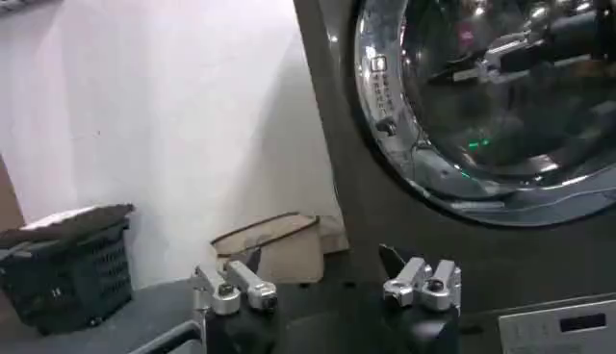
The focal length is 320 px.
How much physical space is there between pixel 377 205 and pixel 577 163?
0.32m

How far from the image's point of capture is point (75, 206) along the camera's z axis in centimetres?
136.7

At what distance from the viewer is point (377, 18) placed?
490 millimetres

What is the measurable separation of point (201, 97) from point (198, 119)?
8.9 centimetres

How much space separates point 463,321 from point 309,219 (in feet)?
2.34

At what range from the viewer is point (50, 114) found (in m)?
1.31

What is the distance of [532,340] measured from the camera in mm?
542

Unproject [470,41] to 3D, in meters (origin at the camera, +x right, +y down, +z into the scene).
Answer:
(0.260, -0.225, 0.509)

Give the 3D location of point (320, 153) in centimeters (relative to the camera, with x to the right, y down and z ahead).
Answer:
(4.4, -11.1, 127.3)

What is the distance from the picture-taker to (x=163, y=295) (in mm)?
1293

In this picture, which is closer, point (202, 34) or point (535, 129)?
point (535, 129)

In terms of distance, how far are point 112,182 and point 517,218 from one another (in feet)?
4.73

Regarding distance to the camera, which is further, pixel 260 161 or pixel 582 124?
pixel 260 161

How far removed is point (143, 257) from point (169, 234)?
167mm

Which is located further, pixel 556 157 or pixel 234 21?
pixel 234 21

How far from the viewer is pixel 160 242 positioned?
1.38m

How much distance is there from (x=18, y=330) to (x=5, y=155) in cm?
73.1

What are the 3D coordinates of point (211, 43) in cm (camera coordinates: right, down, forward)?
(-38.1, -53.5, 123.3)

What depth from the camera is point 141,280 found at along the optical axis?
55.60 inches

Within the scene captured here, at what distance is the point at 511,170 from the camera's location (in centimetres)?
52.9

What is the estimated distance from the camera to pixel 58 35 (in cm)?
126.2
